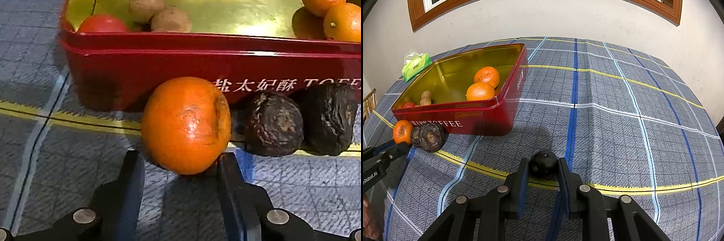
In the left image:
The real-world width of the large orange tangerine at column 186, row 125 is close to 4 centimeters.
